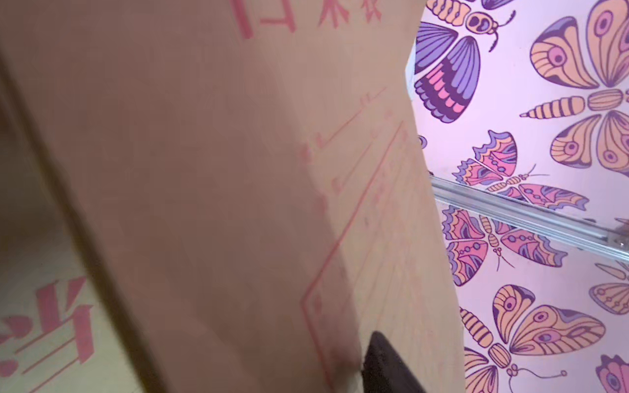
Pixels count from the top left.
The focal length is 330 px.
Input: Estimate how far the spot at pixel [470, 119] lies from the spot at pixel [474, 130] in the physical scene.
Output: ~2.7 centimeters.
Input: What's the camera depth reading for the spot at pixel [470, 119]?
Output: ~56.6 centimeters.
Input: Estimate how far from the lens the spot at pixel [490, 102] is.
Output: ~51.8 centimeters.
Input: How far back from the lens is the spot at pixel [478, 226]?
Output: ~72.8 centimeters.
